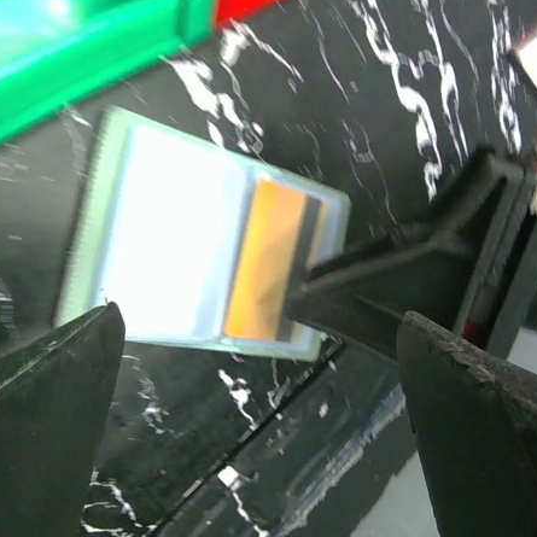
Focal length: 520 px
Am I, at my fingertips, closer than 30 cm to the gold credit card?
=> yes
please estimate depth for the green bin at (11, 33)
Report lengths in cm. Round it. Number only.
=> 21
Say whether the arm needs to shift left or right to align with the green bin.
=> left
